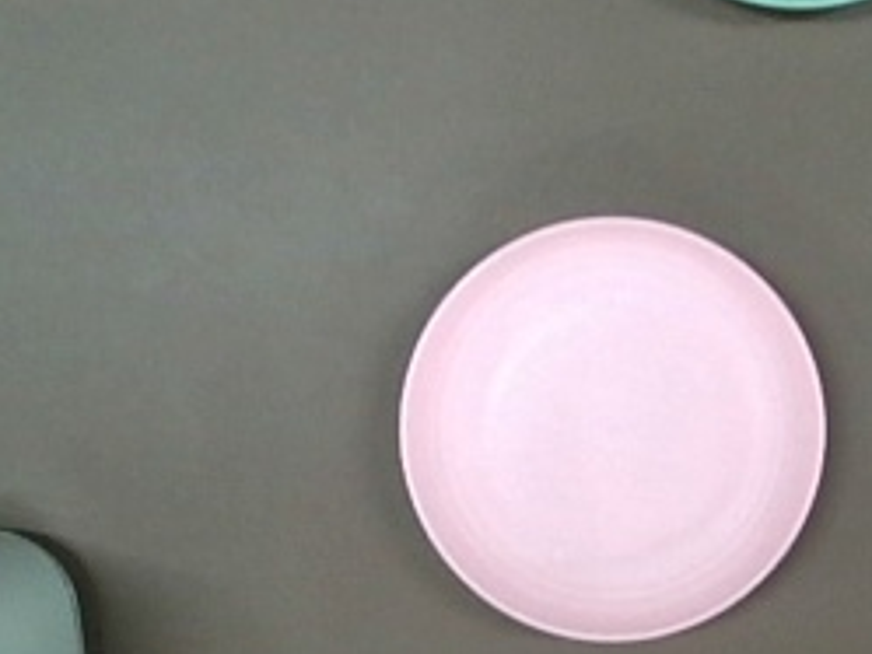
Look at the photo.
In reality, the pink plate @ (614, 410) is 20 centimeters wide.
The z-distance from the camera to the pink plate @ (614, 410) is 65 centimeters.
